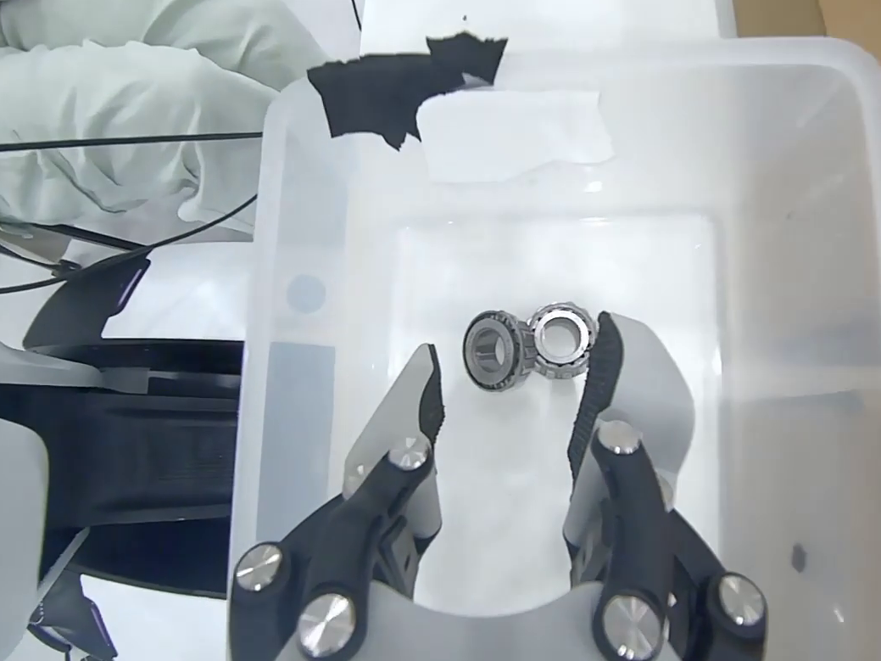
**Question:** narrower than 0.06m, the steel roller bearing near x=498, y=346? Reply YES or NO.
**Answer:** YES

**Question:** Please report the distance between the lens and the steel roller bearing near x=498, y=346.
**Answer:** 188mm

